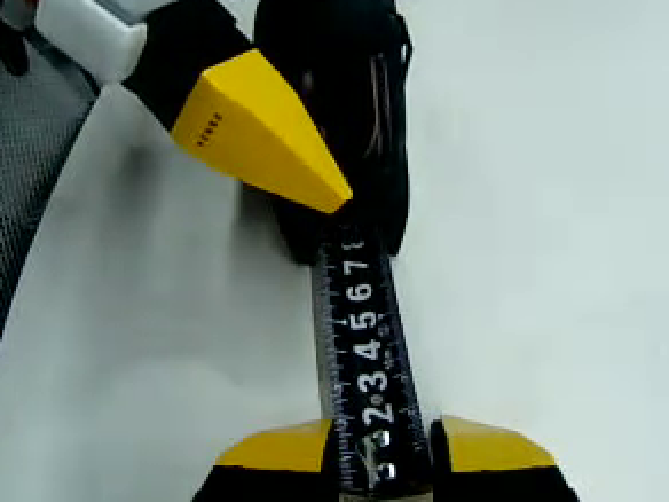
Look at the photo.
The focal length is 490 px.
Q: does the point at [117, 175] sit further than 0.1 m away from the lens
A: Yep
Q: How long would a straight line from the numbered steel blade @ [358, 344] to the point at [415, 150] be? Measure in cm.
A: 9.7 cm
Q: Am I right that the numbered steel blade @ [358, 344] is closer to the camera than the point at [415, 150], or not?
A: Yep
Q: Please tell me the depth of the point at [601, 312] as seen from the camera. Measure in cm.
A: 14.1 cm
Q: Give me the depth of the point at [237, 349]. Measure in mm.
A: 155 mm
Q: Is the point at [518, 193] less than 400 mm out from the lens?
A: Yep
